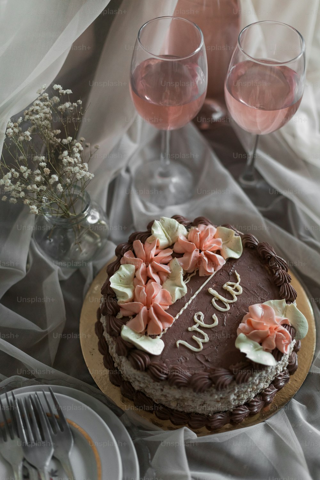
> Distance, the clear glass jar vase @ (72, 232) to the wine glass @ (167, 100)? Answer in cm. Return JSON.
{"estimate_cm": 16.7}
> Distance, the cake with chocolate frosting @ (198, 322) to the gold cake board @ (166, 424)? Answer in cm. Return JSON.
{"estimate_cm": 9.6}
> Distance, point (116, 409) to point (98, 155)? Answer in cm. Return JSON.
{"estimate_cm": 27.4}
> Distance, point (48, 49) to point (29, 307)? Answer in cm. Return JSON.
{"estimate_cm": 25.8}
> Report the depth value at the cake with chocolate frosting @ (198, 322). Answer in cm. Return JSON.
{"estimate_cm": 62.1}
